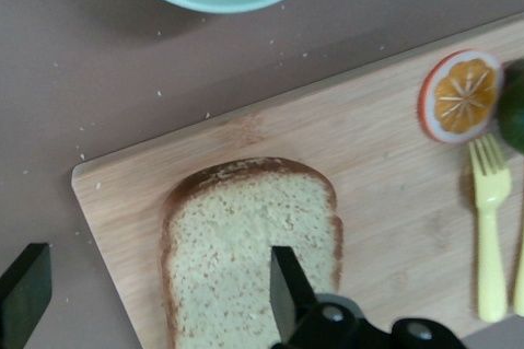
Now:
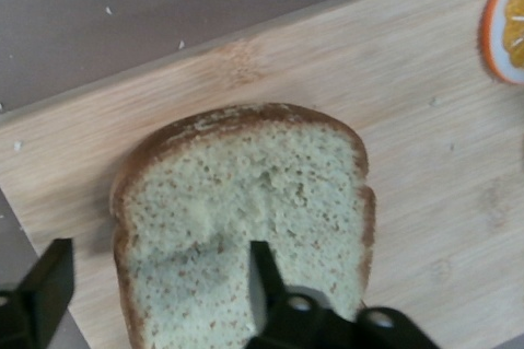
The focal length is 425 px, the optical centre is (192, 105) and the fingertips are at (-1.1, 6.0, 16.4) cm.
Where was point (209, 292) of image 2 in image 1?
[224, 289]
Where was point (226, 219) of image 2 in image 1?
[237, 237]
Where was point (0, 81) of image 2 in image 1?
[85, 140]
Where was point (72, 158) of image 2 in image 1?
[133, 193]
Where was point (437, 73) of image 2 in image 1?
[388, 135]
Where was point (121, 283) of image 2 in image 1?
[165, 282]
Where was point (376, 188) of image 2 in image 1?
[345, 217]
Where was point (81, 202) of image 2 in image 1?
[137, 224]
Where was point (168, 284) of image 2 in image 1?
[196, 282]
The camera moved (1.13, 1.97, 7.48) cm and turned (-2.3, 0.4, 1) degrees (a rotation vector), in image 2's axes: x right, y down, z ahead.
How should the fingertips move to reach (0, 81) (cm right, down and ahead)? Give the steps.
Same point in image 1: (85, 140)
Lens distortion: small
With the camera's turn undone = (85, 140) rotated by (2.3, -0.4, -1) degrees = (83, 125)
Parallax in x = 83 − 0 = 83 px
Pixels from centre = 83 − 192 = -109 px
Depth = (focal length × move right − pixels from centre × move ahead) / parallax = (425 × 1.13 − (-109) × 7.48) / 83 = (480.25 − (-815.32)) / 83 = 1295.57 / 83 = 15.6 cm
Right of the camera = (x − centre x) × depth / focal length = (0 − 192) × 15.6 / 425 = -7.0 cm
Down from the camera = (y − centre y) × depth / focal length = (81 − 105) × 15.6 / 425 = -0.9 cm
From the fingertips = (right, down, depth) − fingertips = (-7.0, -0.9, 15.6) − (-1.1, 6.0, 16.4) = (-5.9, -6.9, -0.8) cm
Between the fingers? no
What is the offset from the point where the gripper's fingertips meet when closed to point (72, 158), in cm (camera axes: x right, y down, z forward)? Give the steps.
Same point in image 1: (133, 193)
Lens distortion: small
With the camera's turn undone = (133, 193) rotated by (2.3, -0.4, -1) degrees = (132, 176)
Parallax in x = 132 − 72 = 60 px
Pixels from centre = 132 − 192 = -60 px
Depth = (focal length × move right − pixels from centre × move ahead) / parallax = (425 × 1.13 − (-60) × 7.48) / 60 = (480.25 − (-448.8)) / 60 = 929.05 / 60 = 15.5 cm
Right of the camera = (x − centre x) × depth / focal length = (72 − 192) × 15.5 / 425 = -4.4 cm
Down from the camera = (y − centre y) × depth / focal length = (158 − 105) × 15.5 / 425 = 1.9 cm
From the fingertips = (right, down, depth) − fingertips = (-4.4, 1.9, 15.5) − (-1.1, 6.0, 16.4) = (-3.3, -4.1, -0.9) cm
Between the fingers? no
